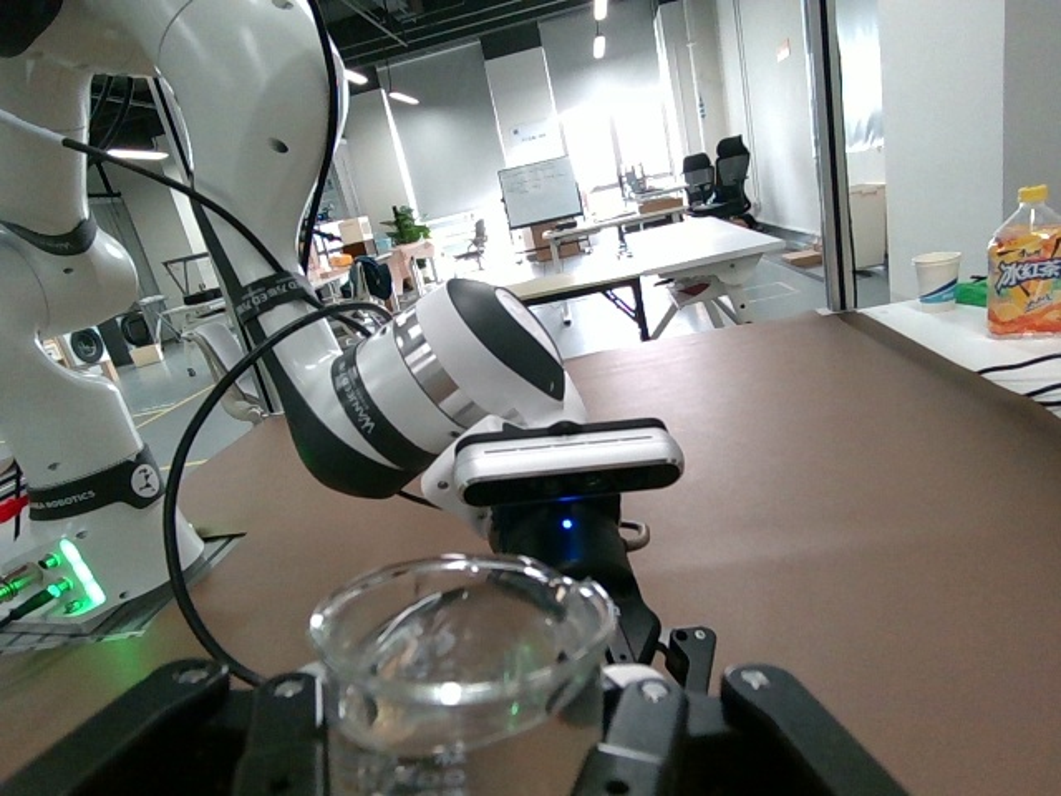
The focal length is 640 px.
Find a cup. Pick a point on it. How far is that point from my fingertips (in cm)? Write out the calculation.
Where the fingertips would meet: pixel (492, 634), depth ≈ 16.4 cm
Cup: pixel (476, 697), depth ≈ 11.1 cm
Ahead = object depth - fingertip depth = 11.1 - 16.4 = -5.3 cm
Right of the fingertips ≈ 0.1 cm
Down from the fingertips ≈ -0.8 cm
Distance = sqrt(ahead^2 + right^2 + down^2) = sqrt((-5.3)^2 + 0.1^2 + (-0.8)^2) = 5.4 cm
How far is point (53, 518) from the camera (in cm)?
64.5
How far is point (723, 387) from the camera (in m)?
0.942
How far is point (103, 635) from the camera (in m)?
0.632
